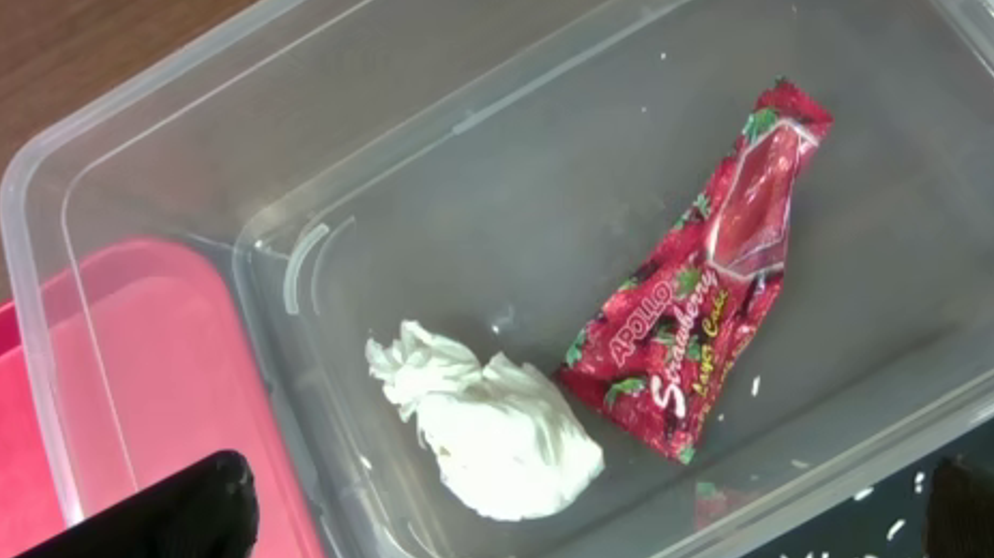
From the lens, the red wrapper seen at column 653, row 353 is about 24.2 centimetres away.
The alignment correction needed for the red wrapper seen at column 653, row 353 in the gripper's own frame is 2.2 centimetres to the right and 6.8 centimetres down.
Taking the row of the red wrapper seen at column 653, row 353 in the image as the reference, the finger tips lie below it.
